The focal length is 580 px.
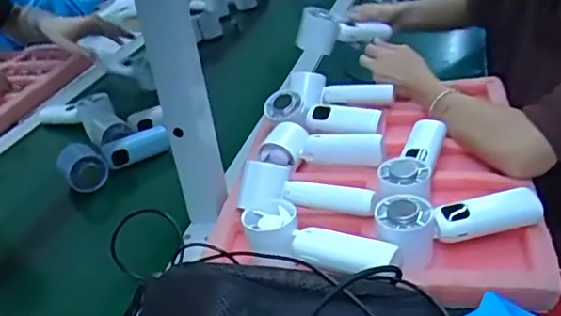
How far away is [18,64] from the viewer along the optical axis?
1.23 metres

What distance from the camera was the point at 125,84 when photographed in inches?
45.16

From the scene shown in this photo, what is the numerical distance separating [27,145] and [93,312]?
376mm

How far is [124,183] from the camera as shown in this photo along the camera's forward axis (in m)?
0.83

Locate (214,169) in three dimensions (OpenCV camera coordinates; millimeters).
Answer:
(-77, 14, 671)

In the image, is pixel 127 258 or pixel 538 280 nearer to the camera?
pixel 538 280

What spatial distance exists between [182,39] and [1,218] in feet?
2.52

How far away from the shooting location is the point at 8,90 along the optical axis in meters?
1.08

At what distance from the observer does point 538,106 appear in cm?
65.3

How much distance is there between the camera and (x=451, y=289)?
503mm

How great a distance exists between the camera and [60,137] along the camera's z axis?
3.317 ft

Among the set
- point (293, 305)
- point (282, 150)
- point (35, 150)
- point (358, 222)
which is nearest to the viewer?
point (293, 305)

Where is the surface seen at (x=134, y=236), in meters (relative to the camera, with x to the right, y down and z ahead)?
(-0.149, 0.080, 0.586)

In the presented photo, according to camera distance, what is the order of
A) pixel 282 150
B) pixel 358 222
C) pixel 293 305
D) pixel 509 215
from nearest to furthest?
pixel 293 305, pixel 509 215, pixel 358 222, pixel 282 150

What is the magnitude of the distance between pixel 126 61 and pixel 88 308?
50.6 cm

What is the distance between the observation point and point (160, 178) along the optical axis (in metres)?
0.84

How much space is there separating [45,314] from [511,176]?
94.5cm

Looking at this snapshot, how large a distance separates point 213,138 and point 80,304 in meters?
0.70

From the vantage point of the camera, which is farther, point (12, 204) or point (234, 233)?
point (12, 204)

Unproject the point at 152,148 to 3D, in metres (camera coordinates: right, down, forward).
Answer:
(-0.182, -0.014, 0.823)

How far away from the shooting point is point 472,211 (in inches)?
21.36

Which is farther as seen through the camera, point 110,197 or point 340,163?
point 110,197

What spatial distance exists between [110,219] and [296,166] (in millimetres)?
313
